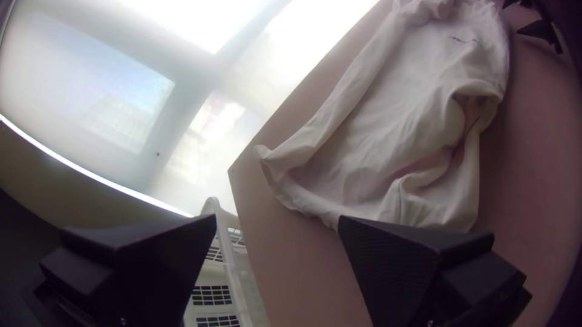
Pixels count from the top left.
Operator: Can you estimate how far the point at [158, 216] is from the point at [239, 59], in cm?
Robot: 71.1 centimetres.
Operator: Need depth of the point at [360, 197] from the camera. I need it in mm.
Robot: 267 millimetres.
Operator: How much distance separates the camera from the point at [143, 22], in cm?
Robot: 40.0 centimetres.
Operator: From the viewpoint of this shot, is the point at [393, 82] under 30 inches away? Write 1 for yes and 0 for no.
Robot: 1
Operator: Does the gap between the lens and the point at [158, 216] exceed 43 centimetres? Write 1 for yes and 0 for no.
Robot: 1
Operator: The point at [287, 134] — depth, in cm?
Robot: 45.4 centimetres.
